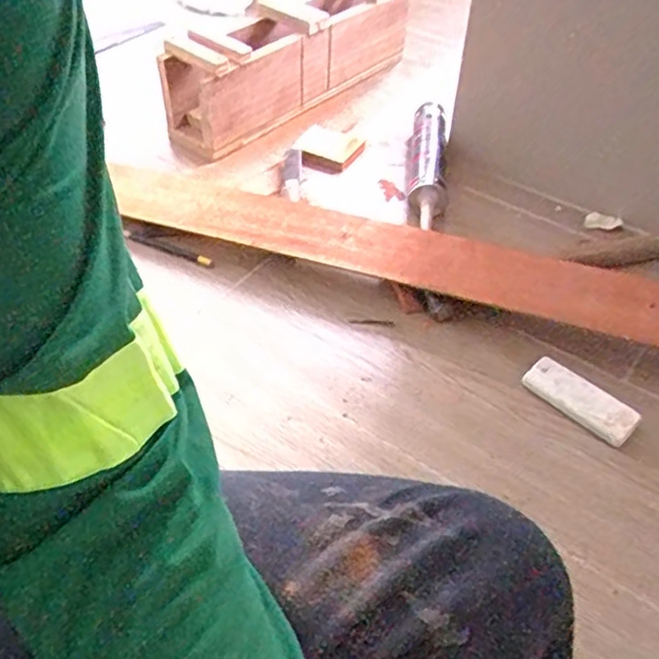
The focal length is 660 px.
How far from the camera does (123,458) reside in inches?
11.25

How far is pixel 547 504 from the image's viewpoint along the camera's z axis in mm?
556

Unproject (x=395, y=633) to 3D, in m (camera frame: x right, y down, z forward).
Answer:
(0.034, 0.155, 0.335)

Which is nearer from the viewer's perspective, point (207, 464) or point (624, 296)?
point (207, 464)

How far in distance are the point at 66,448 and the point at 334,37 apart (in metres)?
0.893

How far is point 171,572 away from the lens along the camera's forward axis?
0.288 metres

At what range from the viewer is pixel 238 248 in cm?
75.6

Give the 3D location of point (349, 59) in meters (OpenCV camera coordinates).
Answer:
(0.032, -0.426, 1.035)

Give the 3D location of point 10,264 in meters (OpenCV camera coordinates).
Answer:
(-0.113, -0.023, 0.230)

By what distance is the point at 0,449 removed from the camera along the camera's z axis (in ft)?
0.868

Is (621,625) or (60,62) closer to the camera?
(60,62)

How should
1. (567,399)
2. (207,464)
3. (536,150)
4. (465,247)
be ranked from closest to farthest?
(207,464) < (567,399) < (465,247) < (536,150)

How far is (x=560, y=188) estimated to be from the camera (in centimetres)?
90.2

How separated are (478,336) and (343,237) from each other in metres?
0.189

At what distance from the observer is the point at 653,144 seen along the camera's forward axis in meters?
0.638

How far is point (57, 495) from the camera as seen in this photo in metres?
0.288

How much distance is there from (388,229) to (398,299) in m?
0.085

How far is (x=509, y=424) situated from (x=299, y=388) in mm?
201

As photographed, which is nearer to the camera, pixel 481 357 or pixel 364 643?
pixel 364 643

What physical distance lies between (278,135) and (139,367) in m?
0.746

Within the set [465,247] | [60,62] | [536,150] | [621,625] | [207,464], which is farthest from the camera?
[536,150]

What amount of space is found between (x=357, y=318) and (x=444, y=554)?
373mm

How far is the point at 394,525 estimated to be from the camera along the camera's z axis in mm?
370
